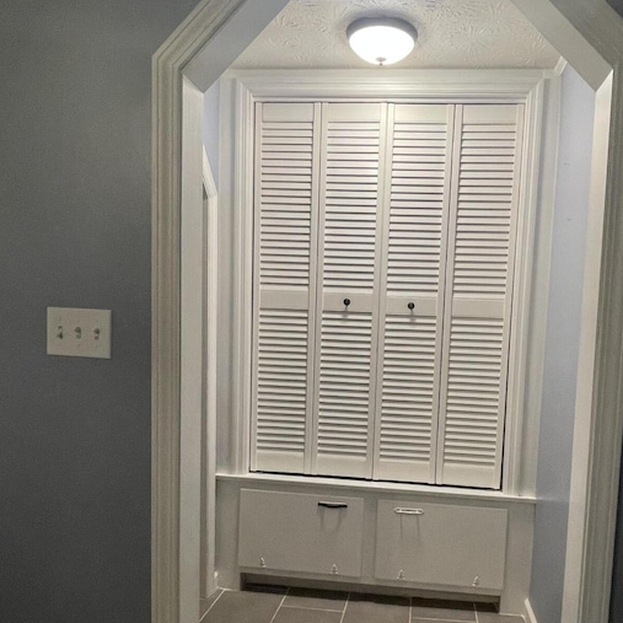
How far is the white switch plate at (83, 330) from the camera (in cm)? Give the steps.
Edge pixels: (46, 333), (111, 333)
Physical span: about 15.8 cm
Span in pixels = 111 - 46 = 65 px
Focal length: about 600 px
Distance = focal length * physical span / span in pixels = 600 * 15.8 / 65 = 145.8 cm
